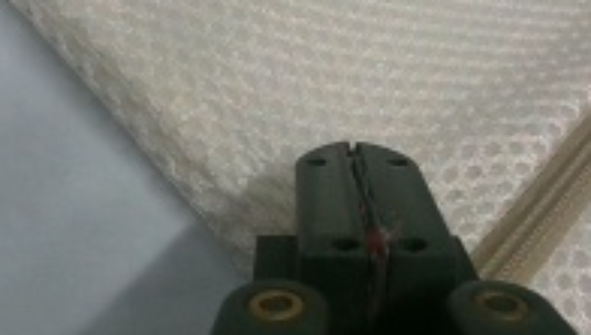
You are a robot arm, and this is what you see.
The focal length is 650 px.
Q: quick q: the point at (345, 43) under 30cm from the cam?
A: Yes.
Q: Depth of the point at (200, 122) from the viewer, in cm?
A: Measured from the camera, the point at (200, 122) is 10.6cm away.
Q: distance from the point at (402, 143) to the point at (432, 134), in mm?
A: The point at (402, 143) and the point at (432, 134) are 6mm apart.
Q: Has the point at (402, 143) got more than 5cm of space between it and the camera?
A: Yes.
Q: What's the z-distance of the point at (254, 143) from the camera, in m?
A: The point at (254, 143) has a depth from the camera of 0.108m.
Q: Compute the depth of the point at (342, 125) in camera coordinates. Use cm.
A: Seen from the camera, the point at (342, 125) lies at a depth of 11.4cm.
